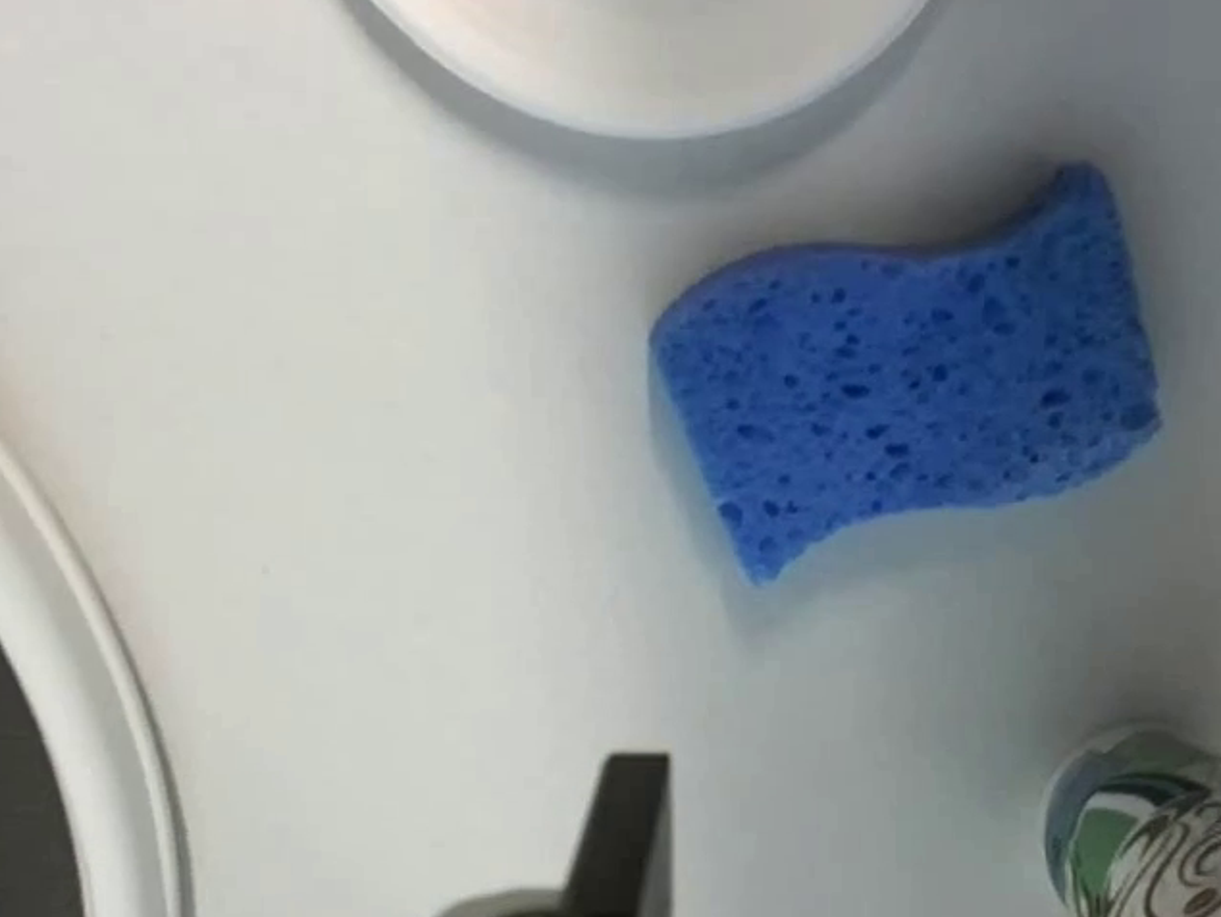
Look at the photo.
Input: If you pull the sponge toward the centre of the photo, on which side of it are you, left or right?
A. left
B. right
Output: A. left
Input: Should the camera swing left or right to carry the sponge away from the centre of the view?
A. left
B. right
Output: A. left
